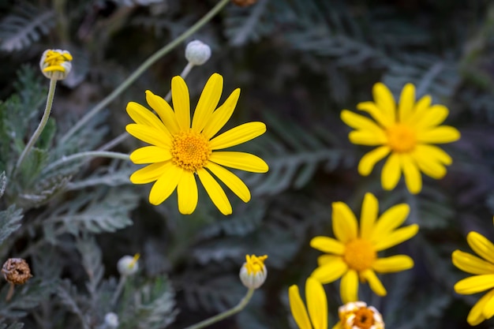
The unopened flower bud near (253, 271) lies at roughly 31.0 centimetres from the camera.
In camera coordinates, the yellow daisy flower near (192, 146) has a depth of 30.9 centimetres.
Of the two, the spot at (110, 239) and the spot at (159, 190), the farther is the spot at (110, 239).
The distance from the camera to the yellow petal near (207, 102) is 30.9 centimetres.
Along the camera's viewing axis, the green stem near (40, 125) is 28.9 centimetres out.
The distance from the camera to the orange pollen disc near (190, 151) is 30.8 centimetres.
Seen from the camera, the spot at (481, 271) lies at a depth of 31.9 centimetres.
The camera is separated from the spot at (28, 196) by 32.1 centimetres.
